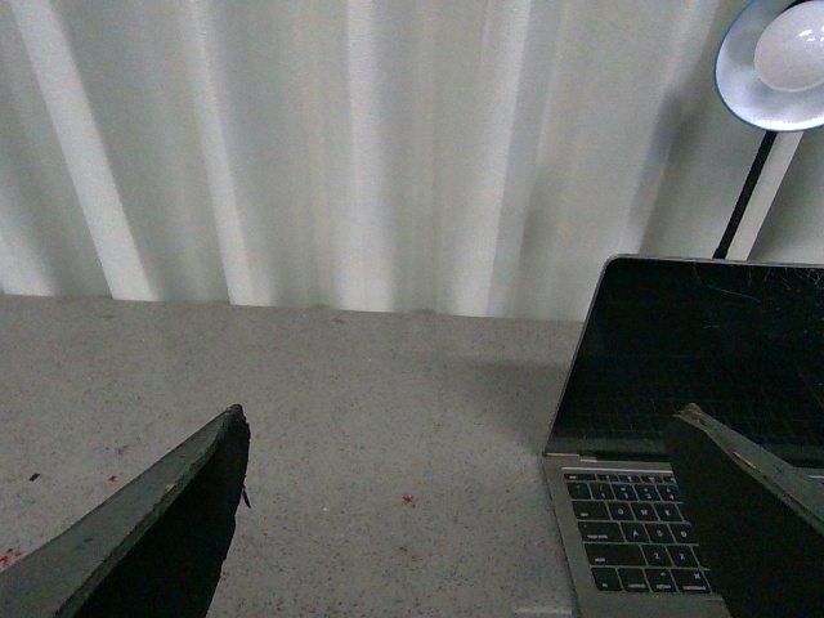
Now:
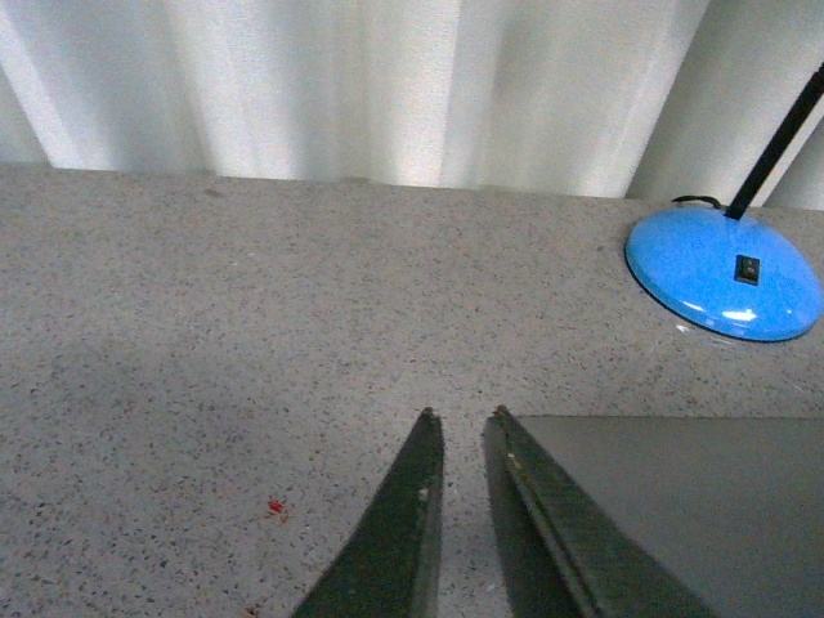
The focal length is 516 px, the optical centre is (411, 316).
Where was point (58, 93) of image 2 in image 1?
[247, 260]
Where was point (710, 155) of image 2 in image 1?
hidden
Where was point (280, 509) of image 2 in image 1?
[409, 504]
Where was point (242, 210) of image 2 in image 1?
[357, 332]
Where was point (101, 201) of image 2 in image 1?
[265, 326]
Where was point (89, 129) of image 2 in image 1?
[259, 280]
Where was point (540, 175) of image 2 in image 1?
[556, 305]
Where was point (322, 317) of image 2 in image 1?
[419, 399]
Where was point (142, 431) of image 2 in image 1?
[322, 462]
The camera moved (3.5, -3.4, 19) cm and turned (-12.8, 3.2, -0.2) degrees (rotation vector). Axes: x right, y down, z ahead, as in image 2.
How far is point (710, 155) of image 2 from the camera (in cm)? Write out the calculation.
In image 1: hidden, so can't triangulate
Depth: about 45.1 cm
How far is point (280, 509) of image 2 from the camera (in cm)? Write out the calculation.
In image 1: (409, 504)
Lens distortion: small
Without the rotation = (409, 504) rotated by (12.8, -3.2, 0.2) degrees = (380, 381)
Disparity in y = 381 - 509 = -128 px
Pixels from centre = 381 - 316 = 65 px
Depth = (focal length * move down - pixels from centre * move ahead) / disparity = (516 * (-3.4) - 65 * 19) / (-128) = (-1754.4 - 1235) / (-128) = -2989.4 / (-128) = 23.4 cm
